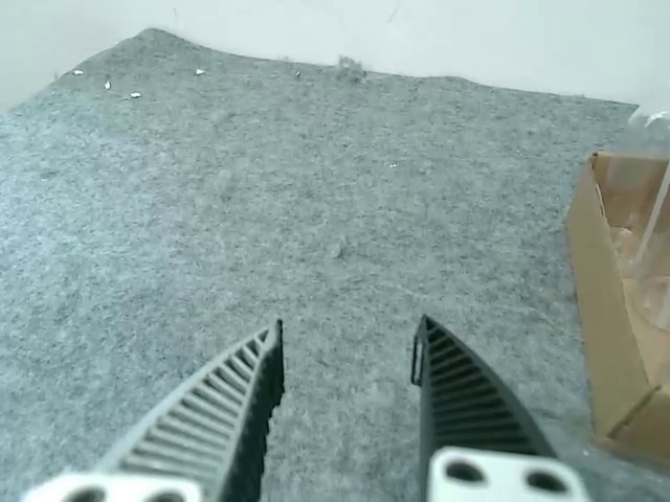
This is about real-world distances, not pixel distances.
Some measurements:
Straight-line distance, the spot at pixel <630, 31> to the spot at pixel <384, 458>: 441 mm.
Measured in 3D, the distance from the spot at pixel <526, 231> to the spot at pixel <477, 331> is 86 mm.
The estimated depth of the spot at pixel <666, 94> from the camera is 446 mm.
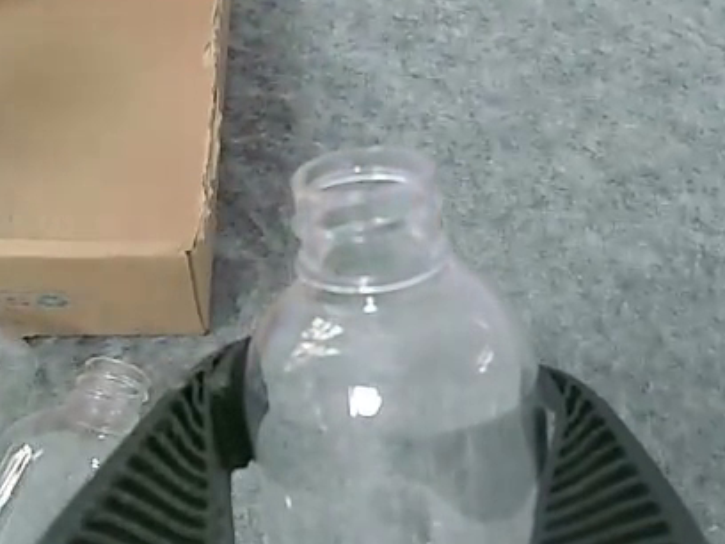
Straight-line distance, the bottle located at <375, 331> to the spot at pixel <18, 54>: 241 mm.
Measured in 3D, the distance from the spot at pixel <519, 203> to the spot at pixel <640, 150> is 56 mm.
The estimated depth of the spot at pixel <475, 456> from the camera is 121 mm.
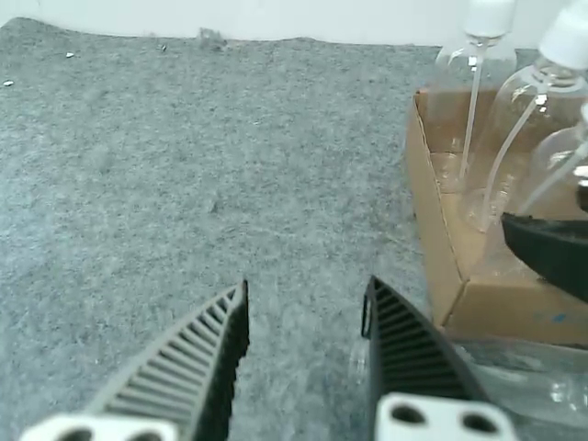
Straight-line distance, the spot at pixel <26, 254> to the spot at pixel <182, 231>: 96 mm.
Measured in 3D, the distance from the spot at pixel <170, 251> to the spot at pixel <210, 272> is 32 mm.
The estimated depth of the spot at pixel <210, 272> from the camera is 240 mm.
